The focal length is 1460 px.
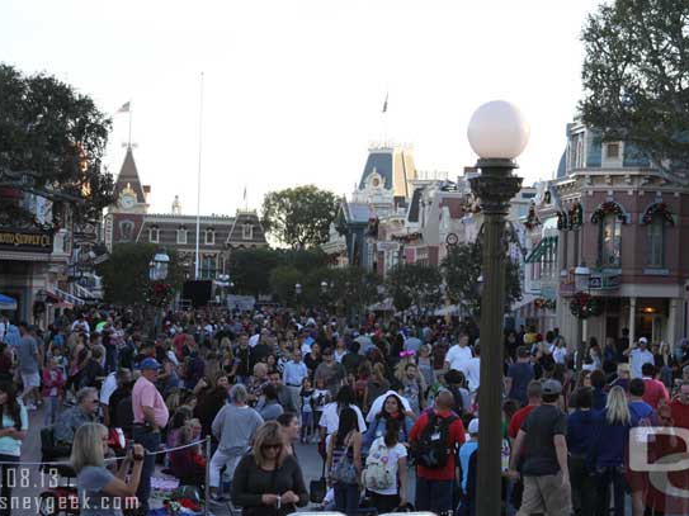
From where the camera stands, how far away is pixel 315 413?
77.1 ft

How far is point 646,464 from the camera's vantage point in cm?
1443

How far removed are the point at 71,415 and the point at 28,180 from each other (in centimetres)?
1317

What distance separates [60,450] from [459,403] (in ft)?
18.5

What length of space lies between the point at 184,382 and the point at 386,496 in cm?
1170

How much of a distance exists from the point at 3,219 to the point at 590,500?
23154mm

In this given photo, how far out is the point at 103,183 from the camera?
35748mm

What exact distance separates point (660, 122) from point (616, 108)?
102 cm

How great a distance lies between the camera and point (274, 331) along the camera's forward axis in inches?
1707

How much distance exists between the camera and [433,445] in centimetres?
1311

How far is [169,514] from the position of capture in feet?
46.2

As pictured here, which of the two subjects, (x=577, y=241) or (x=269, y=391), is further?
(x=577, y=241)

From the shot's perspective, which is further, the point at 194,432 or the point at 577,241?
the point at 577,241

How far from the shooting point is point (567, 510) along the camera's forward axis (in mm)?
12357

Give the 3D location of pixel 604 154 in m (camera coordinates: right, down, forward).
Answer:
(8.84, -3.54, 49.51)

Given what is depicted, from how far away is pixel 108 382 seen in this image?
62.9 feet

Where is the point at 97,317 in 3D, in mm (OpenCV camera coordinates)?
(-7164, 1727, 42324)

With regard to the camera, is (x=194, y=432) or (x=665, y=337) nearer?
(x=194, y=432)

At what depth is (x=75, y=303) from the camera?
67.6 meters

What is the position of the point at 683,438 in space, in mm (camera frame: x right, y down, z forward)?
(3405, 1811, 14631)

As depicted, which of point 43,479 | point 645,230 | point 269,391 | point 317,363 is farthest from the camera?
point 645,230

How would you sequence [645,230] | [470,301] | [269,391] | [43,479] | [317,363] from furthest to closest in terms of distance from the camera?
[470,301]
[645,230]
[317,363]
[269,391]
[43,479]

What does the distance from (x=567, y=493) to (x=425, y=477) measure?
1.49 meters
